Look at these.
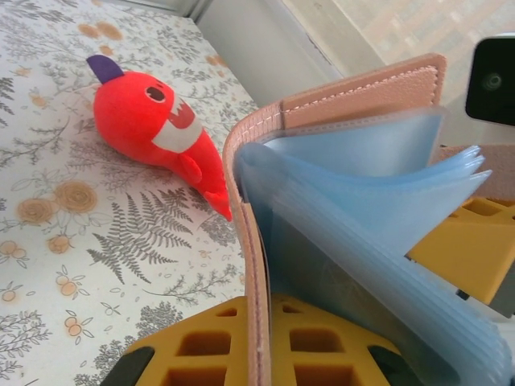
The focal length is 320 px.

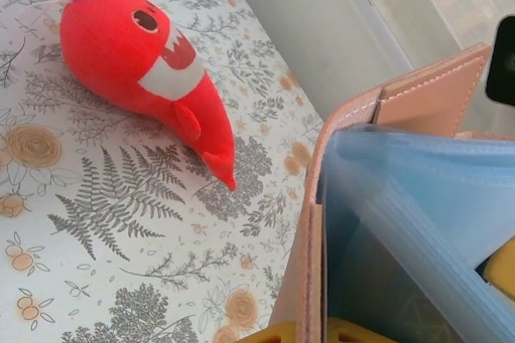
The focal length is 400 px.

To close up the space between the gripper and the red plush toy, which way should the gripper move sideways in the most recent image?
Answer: Left
